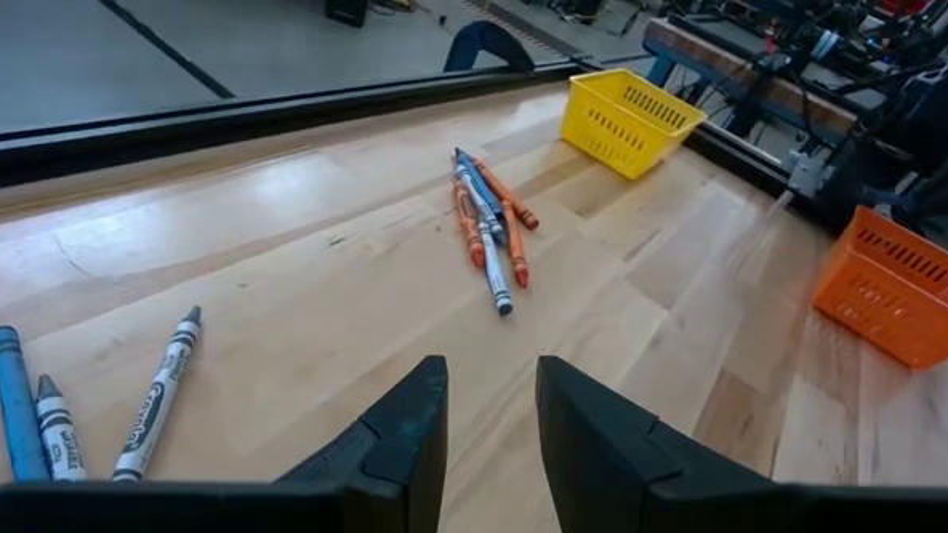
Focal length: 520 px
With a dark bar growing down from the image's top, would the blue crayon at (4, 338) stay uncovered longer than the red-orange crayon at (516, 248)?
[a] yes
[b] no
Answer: [a]
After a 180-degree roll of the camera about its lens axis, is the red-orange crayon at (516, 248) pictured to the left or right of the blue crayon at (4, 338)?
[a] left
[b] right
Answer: [a]
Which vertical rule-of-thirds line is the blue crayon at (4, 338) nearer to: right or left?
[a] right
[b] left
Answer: [b]
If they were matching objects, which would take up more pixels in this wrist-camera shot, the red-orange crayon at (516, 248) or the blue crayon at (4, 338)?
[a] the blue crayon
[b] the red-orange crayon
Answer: [a]
